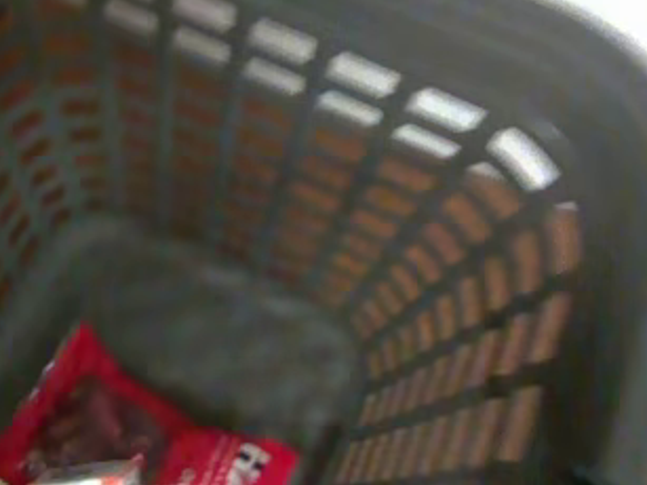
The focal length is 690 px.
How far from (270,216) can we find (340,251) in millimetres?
43

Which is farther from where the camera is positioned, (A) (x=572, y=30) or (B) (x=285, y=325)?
(B) (x=285, y=325)

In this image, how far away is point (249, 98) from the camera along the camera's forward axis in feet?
0.972

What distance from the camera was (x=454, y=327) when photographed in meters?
0.328

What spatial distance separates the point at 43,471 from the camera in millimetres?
353

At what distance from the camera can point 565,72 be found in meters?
0.232

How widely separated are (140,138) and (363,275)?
14.5cm

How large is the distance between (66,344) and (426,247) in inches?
8.59

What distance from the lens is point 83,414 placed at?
14.61 inches

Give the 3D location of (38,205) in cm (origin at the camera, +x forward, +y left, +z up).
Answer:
(39.2, 17.0, 2.3)

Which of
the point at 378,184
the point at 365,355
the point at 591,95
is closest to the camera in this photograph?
the point at 591,95

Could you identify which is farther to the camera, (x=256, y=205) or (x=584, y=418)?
(x=256, y=205)

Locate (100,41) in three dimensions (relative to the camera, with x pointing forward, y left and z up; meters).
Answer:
(0.300, 0.101, 0.091)

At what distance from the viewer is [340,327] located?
0.444 m

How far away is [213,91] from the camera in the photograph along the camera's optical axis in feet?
1.008

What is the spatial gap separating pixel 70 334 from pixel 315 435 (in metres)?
0.163

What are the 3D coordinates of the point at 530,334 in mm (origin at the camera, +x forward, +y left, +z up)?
(262, -74, -34)

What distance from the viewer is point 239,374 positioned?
429 millimetres

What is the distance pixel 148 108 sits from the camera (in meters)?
0.339

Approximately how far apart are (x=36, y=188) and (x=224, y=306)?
5.56 inches

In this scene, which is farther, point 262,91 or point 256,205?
point 256,205

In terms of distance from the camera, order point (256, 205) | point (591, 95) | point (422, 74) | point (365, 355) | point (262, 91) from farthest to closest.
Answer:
point (365, 355), point (256, 205), point (262, 91), point (422, 74), point (591, 95)

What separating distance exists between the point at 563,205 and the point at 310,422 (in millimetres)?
225
